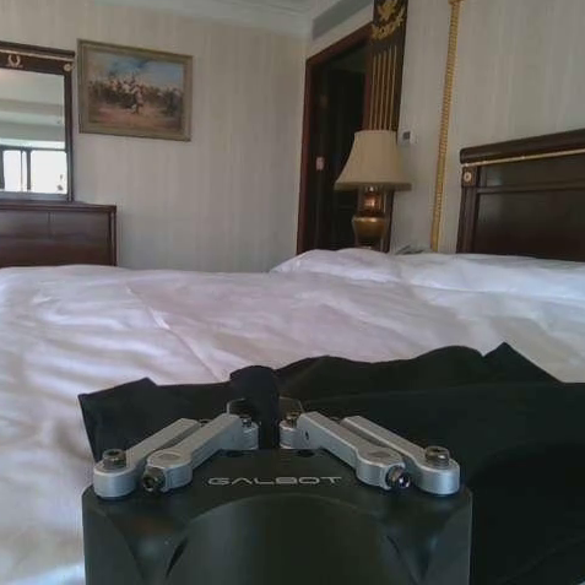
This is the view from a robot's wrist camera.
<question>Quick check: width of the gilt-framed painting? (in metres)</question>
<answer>0.8 m</answer>
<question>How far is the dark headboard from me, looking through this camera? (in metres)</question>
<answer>2.1 m</answer>
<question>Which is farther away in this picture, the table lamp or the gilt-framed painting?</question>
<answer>the gilt-framed painting</answer>
